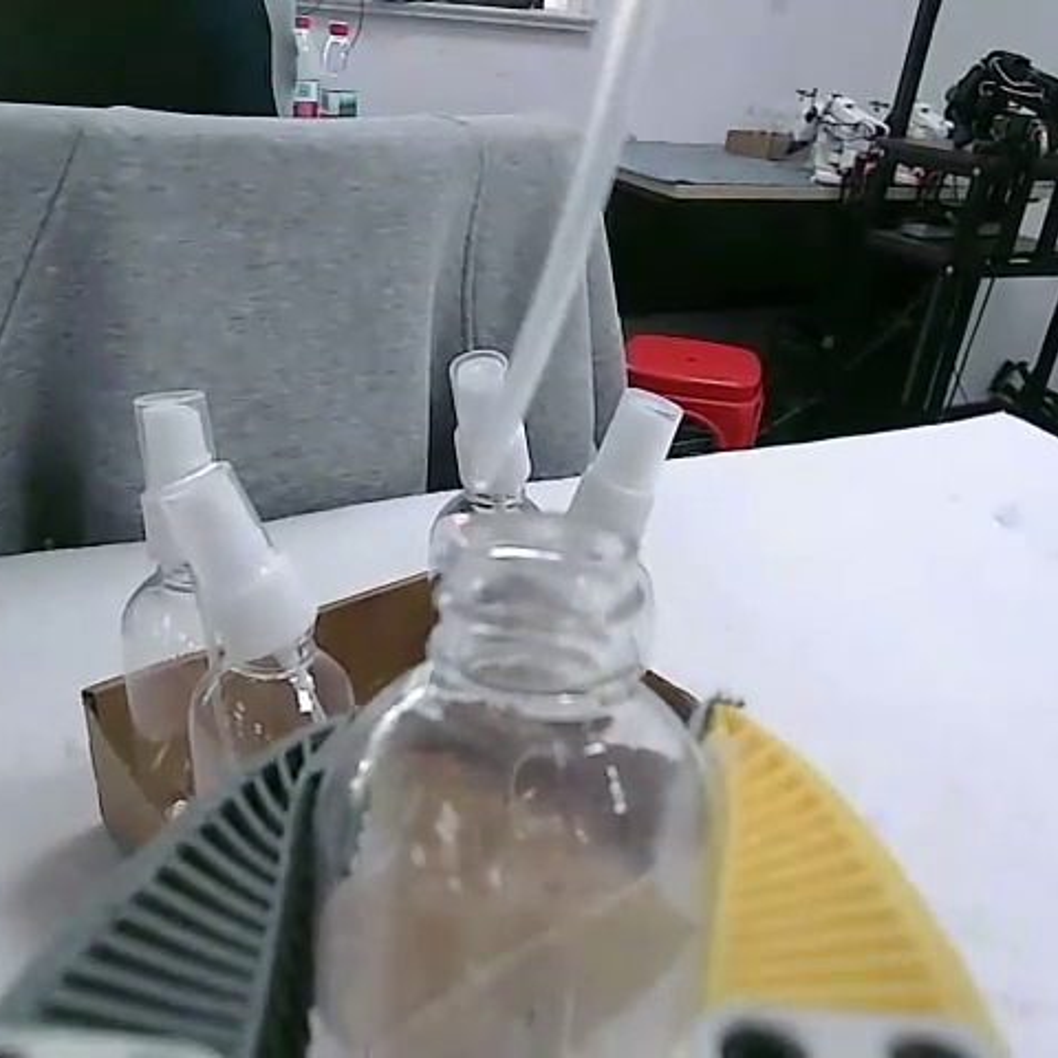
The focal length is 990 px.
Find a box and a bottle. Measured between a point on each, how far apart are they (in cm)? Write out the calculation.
Box: pixel (373, 633), depth ≈ 36.8 cm
Bottle: pixel (514, 838), depth ≈ 9.5 cm
Difference in the image plane ≈ 4.4 cm
Depth difference = 36.8 - 9.5 = 27.3 cm
Distance = sqrt(difference in the image plane^2 + depth difference^2) = sqrt(4.4^2 + 27.3^2) = 27.7 cm
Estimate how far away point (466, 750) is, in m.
0.10
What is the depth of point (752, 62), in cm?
235.8
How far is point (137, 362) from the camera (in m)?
0.45
